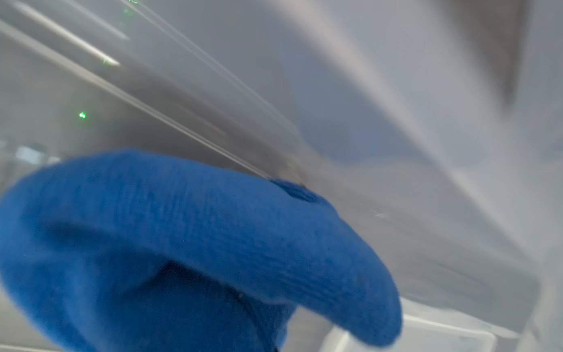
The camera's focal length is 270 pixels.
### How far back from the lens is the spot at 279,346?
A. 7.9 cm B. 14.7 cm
A

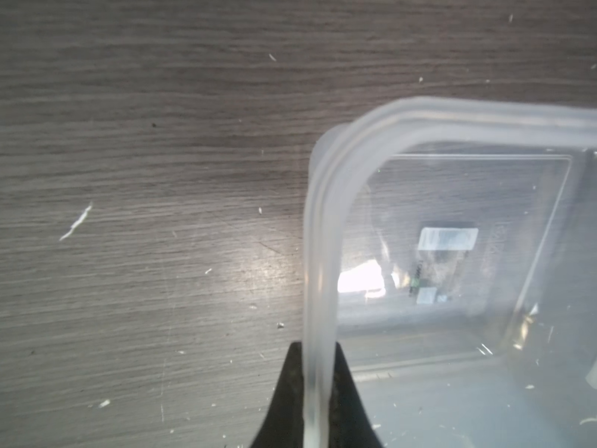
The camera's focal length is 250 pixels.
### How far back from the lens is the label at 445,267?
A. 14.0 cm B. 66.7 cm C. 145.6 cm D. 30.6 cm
A

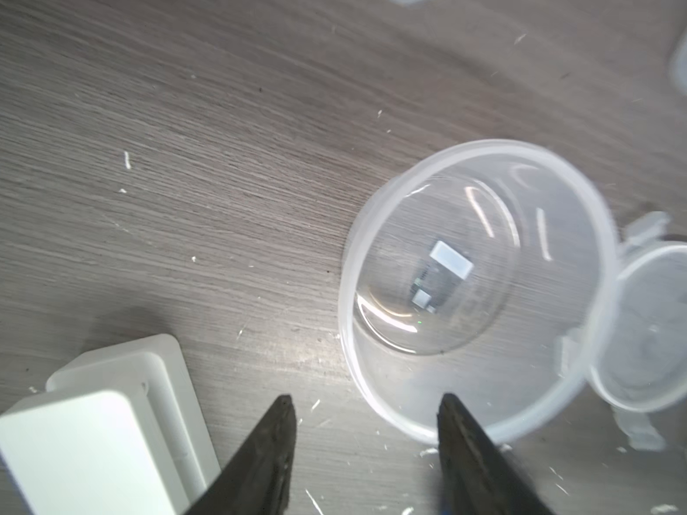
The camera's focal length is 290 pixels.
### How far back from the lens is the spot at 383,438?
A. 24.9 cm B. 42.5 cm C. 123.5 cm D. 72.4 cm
A

